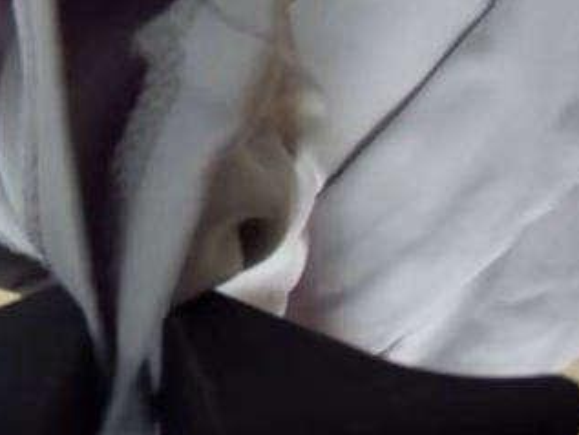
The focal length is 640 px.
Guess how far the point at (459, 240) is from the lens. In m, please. ~0.230 meters
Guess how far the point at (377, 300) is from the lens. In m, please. ~0.248 meters
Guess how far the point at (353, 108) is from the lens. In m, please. ~0.244 meters
